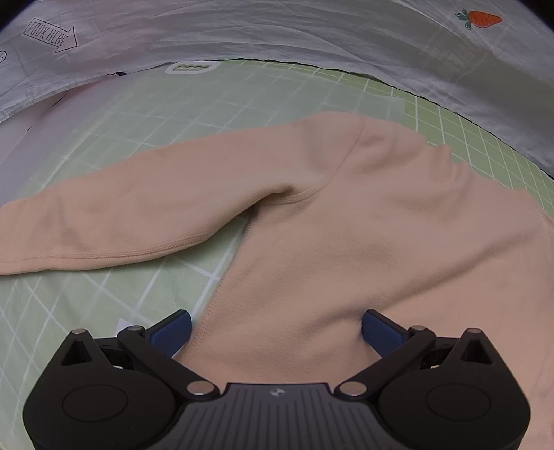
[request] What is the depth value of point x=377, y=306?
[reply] The depth is 149mm.
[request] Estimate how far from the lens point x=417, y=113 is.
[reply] Roughly 267mm.
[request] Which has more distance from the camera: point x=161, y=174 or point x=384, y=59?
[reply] It's point x=384, y=59.
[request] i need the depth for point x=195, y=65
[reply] Somewhere near 321mm.
